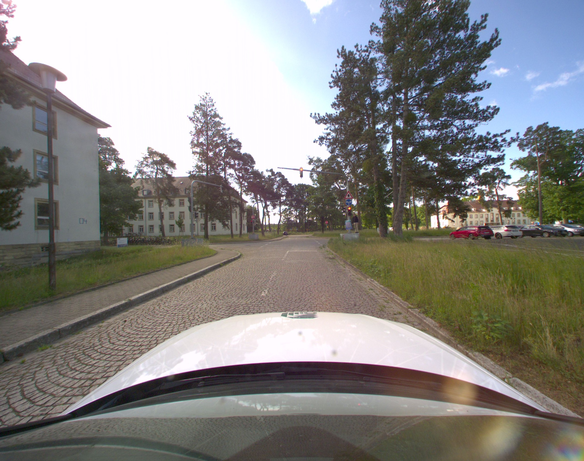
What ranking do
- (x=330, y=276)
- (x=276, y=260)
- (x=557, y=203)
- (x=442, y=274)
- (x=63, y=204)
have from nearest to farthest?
(x=442, y=274), (x=330, y=276), (x=276, y=260), (x=63, y=204), (x=557, y=203)

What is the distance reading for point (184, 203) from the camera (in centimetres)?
6079

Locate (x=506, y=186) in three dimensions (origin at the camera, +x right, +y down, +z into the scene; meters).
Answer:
(71.80, -14.22, 74.50)

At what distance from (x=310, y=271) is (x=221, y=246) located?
65.0 feet

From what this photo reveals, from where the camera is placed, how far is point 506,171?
73918mm

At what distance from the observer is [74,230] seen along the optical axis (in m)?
18.3

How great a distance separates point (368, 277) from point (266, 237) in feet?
117

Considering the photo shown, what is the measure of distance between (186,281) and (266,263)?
3.70m

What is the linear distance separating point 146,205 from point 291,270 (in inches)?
2658

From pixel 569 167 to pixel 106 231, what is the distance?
348 ft

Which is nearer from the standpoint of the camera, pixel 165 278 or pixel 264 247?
pixel 165 278

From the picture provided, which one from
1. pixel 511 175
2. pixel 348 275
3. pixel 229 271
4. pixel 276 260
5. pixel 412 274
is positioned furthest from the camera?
pixel 511 175

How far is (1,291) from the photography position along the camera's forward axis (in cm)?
480

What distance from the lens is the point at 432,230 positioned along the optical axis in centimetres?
3519

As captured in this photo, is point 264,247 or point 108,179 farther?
point 108,179

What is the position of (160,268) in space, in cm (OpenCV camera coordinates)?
(-550, 158, 889)

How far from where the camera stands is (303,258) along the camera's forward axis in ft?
39.3

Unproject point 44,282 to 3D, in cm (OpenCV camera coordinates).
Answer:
(-641, 135, 556)

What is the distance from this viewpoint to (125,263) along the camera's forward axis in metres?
9.41

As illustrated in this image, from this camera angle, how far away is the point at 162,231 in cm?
4930

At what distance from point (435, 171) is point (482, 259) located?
10.1 meters

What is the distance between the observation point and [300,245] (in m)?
22.7

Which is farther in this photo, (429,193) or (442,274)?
(429,193)
